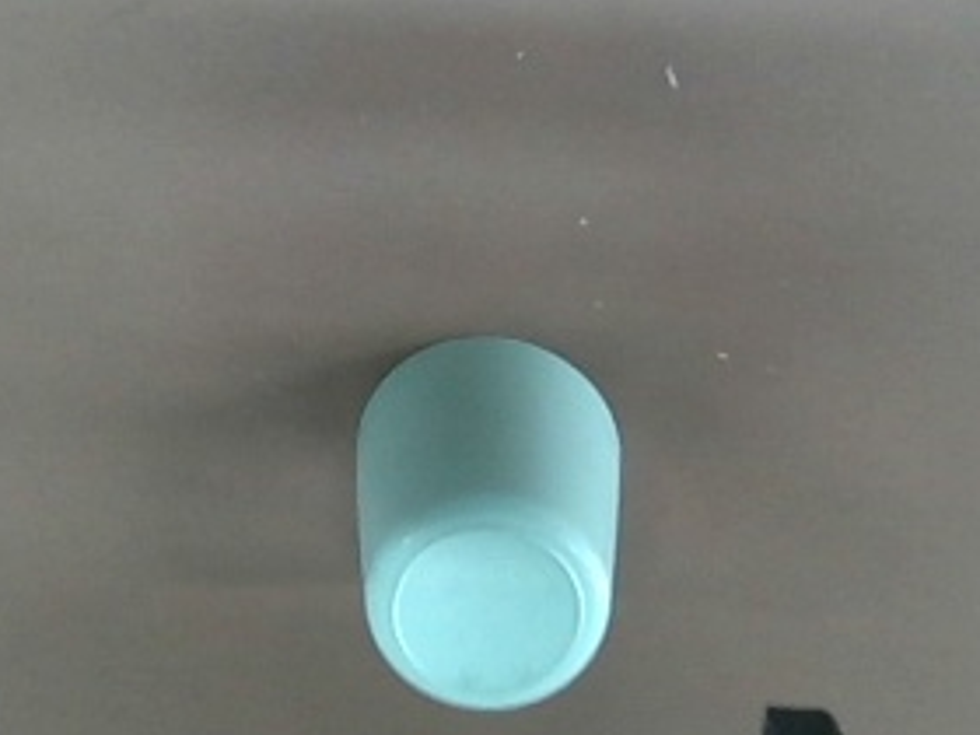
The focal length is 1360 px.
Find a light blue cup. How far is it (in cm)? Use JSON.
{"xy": [484, 435], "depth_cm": 32.6}
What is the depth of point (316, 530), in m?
0.392
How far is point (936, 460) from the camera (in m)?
0.384
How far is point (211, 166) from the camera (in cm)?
36.2
